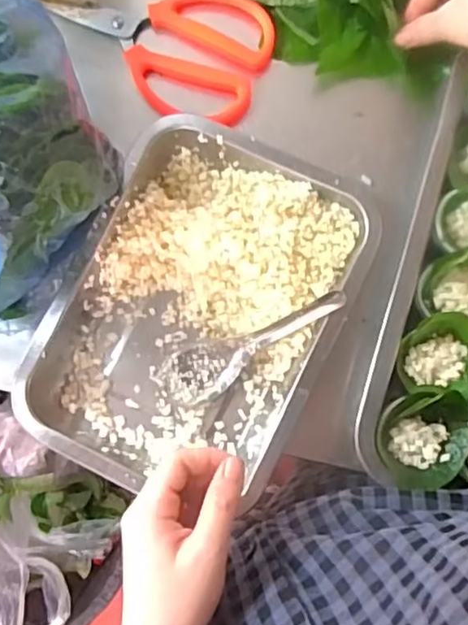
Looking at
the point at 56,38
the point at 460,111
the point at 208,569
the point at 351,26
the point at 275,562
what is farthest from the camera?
the point at 351,26

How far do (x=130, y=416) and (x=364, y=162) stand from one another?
0.878 ft

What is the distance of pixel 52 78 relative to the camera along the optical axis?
15.42 inches

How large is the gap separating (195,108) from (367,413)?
0.28 metres

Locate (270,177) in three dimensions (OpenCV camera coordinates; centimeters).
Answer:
(2.7, -9.9, 47.5)

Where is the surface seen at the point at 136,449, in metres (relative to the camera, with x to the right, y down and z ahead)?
(-0.073, 0.103, 0.470)

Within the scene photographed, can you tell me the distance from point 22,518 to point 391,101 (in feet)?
2.48

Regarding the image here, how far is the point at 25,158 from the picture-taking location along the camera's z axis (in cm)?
38.4

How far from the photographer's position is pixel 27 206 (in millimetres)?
383

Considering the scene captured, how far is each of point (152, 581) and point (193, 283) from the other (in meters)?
0.22

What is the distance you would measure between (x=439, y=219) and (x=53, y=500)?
29.32 inches

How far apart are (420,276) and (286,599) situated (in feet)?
0.77

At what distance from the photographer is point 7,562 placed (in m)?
0.86

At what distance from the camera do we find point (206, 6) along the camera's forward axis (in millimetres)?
527

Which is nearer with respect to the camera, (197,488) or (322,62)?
(197,488)

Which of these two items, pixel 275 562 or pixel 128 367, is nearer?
pixel 275 562

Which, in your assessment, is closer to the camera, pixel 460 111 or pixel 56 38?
pixel 56 38

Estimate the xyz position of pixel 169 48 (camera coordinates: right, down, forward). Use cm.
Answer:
(-5.4, -21.7, 52.7)

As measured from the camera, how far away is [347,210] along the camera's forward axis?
47.1 centimetres

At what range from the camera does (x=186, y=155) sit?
1.625ft

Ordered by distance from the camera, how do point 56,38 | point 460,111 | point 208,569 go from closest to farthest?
point 208,569 < point 56,38 < point 460,111

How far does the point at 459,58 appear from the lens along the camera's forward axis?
18.30 inches

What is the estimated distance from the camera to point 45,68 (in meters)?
0.39
